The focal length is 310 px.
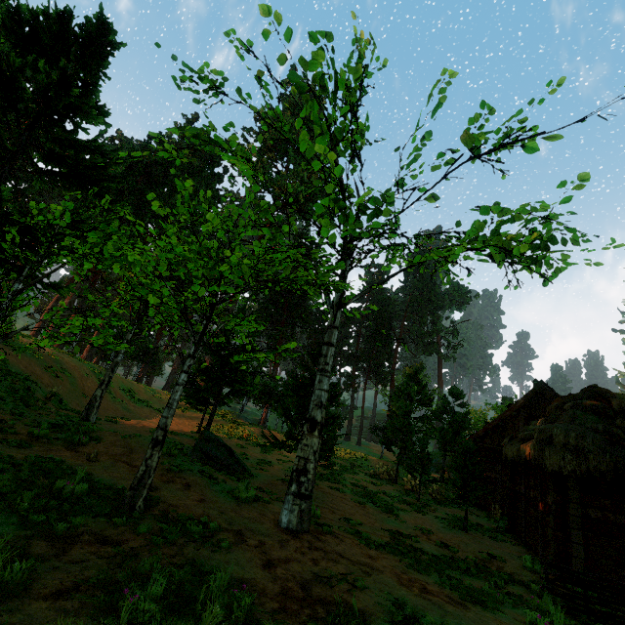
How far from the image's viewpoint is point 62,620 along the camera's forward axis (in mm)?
3193

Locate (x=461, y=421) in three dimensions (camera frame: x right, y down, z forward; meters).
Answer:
(13.66, 9.99, 28.67)

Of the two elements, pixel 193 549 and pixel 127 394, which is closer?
pixel 193 549

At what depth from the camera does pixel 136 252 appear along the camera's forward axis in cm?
507

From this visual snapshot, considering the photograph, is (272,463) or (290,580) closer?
(290,580)

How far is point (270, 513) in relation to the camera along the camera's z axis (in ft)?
27.8

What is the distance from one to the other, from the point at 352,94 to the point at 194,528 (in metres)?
9.64

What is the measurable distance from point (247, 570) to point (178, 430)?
20087 mm

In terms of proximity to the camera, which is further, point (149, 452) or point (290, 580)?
point (149, 452)

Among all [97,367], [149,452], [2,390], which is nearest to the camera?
[149,452]

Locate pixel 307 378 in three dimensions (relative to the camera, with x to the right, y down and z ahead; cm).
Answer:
(-23, 277, 1312)

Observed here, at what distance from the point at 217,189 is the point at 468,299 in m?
54.7

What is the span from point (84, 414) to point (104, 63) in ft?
50.3

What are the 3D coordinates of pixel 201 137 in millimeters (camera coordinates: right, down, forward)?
(-2645, -4183, 7457)

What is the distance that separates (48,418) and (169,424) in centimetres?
863

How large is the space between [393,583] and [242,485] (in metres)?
4.74

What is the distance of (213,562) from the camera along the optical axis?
5.06 m

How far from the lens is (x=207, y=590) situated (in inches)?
153

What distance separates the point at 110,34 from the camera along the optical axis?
36.8 ft

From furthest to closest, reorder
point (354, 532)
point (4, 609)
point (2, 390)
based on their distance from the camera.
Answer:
point (2, 390), point (354, 532), point (4, 609)

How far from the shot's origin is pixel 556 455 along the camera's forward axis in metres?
10.5

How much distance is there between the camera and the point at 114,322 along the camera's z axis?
640cm

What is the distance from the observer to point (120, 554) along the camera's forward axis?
4.72 meters
